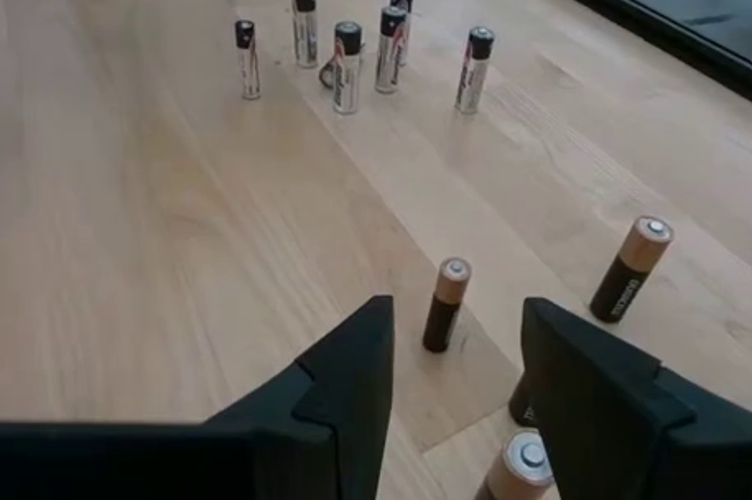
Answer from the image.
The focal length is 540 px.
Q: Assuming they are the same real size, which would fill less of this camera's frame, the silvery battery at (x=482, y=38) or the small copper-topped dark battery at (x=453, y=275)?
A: the silvery battery
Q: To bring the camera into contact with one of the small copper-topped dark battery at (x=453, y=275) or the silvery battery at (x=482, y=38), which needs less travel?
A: the small copper-topped dark battery
